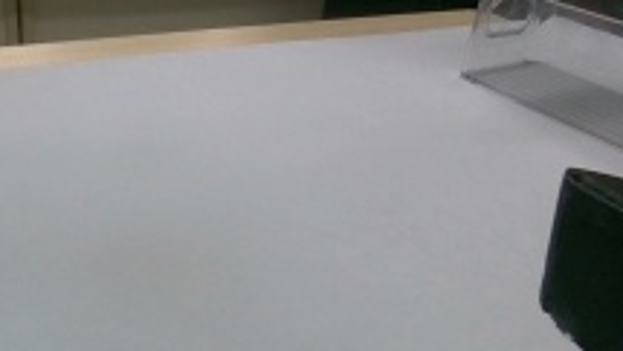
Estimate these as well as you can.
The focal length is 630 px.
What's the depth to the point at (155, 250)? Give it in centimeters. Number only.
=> 25.4
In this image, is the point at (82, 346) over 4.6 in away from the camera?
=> Yes
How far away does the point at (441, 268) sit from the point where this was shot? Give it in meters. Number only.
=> 0.282
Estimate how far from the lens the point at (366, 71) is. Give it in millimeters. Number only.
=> 485
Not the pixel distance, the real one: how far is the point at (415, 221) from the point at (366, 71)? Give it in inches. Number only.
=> 7.9
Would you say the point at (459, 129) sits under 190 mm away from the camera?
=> No
